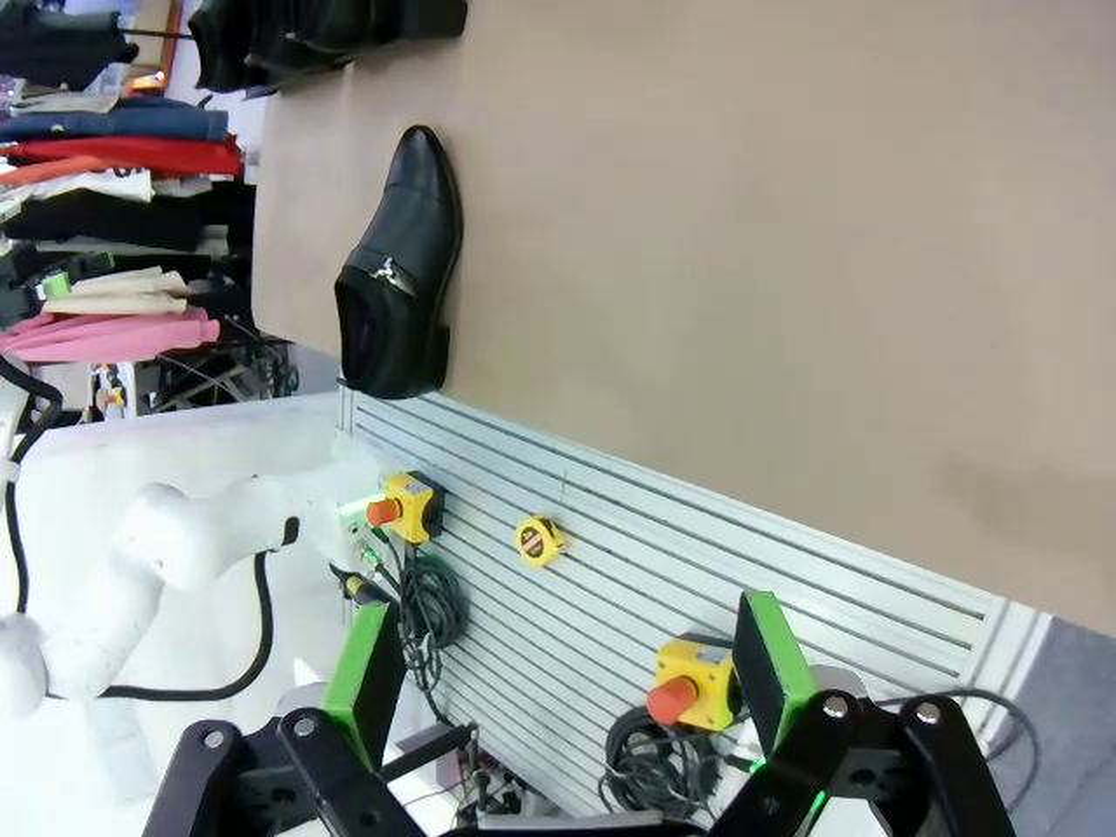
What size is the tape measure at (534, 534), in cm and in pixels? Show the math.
Physical span ~ 5.7 cm
Endpoints: (524, 521), (552, 559)
Span in pixels = sqrt((552 - 524)**2 + (559 - 521)**2) = 47 px
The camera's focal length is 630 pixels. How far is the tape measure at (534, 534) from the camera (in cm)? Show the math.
Depth = focal length * physical span / span in pixels = 630 * 5.7 / 47 = 76.4 cm
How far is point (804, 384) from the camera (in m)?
0.389
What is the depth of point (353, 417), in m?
1.038
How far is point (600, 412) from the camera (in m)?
0.507
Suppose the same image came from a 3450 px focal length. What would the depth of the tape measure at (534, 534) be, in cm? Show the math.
Depth = focal length * physical span / span in pixels = 3450 * 5.7 / 47 = 418.4 cm
